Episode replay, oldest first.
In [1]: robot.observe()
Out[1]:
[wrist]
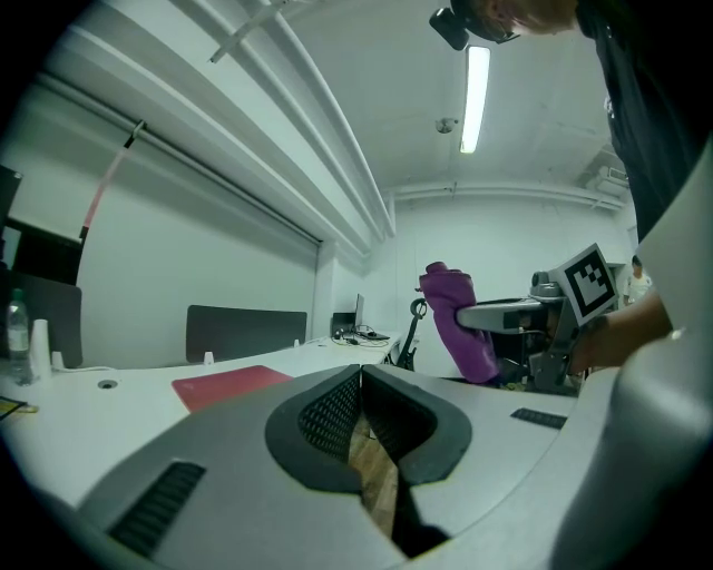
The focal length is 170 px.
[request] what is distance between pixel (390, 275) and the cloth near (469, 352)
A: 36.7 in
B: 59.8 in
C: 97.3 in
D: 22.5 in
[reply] C
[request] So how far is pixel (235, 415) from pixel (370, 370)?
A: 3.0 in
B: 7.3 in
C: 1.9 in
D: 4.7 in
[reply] A
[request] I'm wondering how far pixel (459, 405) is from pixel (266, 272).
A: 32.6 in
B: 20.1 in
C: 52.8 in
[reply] C
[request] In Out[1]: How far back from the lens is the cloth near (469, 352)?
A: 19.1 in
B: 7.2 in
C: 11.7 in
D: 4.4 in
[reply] B
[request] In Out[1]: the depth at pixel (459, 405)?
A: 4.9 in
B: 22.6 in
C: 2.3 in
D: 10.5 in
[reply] C
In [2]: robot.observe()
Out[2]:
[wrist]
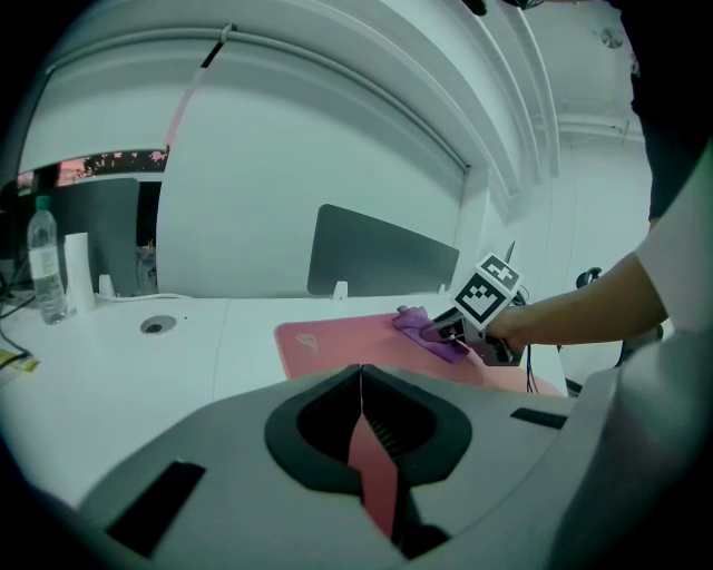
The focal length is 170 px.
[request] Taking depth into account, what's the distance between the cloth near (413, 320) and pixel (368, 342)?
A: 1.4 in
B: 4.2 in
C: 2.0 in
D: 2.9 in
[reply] B
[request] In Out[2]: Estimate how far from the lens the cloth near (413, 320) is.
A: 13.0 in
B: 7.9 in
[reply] A
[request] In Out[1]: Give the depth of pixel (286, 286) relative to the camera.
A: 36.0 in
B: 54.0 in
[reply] B
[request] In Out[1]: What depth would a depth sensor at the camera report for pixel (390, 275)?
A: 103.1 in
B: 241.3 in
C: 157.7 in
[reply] A
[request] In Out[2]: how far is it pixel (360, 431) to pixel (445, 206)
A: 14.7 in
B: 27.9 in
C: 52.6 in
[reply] C
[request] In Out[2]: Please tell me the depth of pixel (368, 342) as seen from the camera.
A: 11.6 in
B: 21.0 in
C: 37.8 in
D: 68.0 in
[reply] A
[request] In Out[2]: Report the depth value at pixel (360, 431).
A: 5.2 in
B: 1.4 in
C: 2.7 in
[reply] A
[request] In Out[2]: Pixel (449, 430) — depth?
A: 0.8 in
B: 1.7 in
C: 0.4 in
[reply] B
